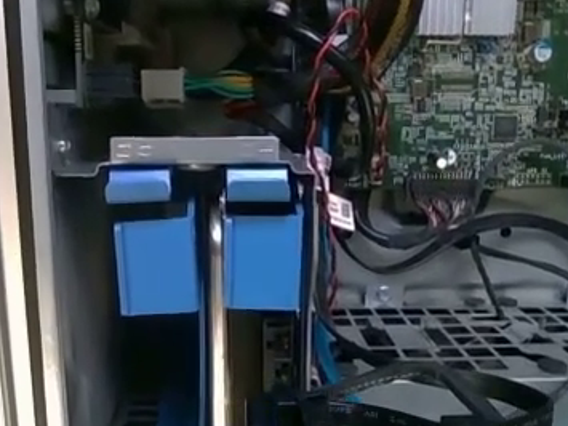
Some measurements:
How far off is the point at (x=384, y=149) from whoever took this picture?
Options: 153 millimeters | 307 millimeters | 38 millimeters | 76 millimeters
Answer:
307 millimeters
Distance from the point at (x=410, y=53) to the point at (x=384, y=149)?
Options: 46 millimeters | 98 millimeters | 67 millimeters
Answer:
46 millimeters
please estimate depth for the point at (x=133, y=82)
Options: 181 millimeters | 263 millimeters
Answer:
181 millimeters
